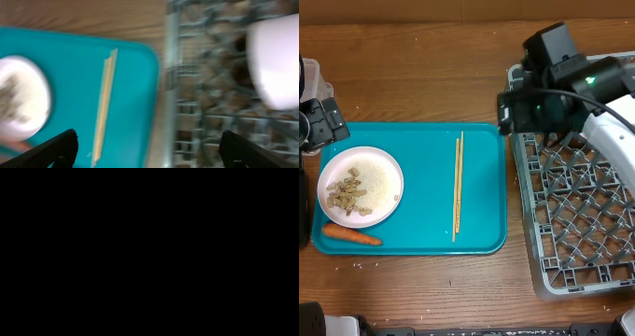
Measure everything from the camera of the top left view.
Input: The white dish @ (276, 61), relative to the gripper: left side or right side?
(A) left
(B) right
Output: (B) right
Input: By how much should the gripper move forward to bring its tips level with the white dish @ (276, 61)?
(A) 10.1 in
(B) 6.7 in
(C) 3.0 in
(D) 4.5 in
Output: (C) 3.0 in
